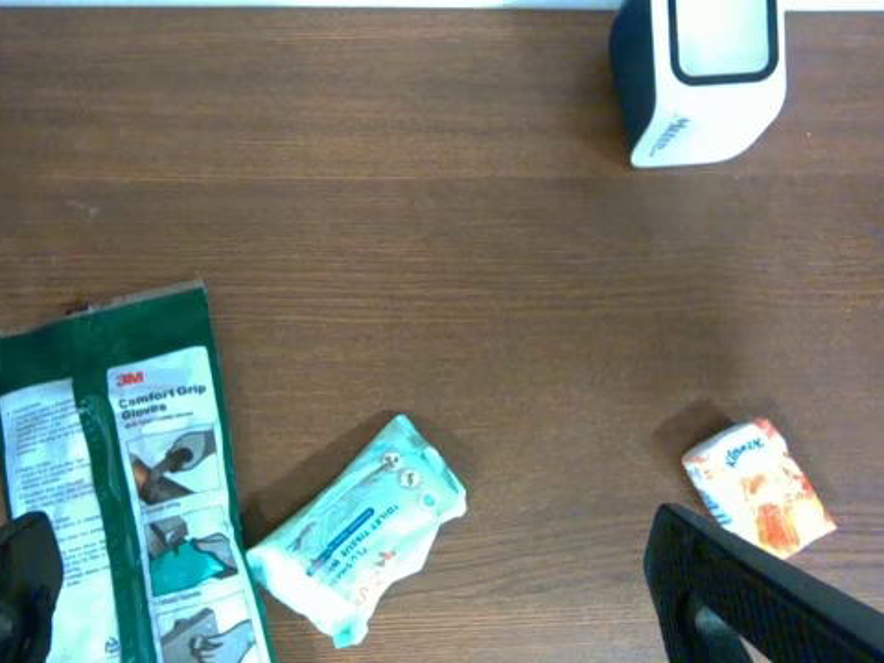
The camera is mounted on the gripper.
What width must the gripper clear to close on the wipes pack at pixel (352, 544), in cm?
Somewhere near 6.2 cm.
